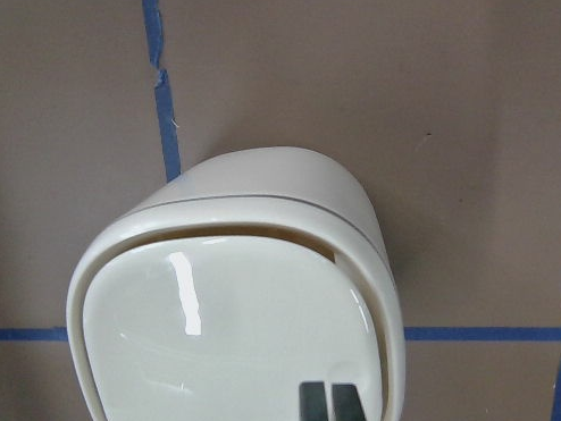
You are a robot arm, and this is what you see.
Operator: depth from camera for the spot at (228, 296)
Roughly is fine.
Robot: about 7 inches
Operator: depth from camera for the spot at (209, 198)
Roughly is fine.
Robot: about 7 inches
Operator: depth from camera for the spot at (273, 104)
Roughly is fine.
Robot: about 12 inches
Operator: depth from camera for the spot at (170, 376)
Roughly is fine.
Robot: about 8 inches
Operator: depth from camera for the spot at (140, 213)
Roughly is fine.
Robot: about 7 inches
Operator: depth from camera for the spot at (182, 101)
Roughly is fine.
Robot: about 12 inches
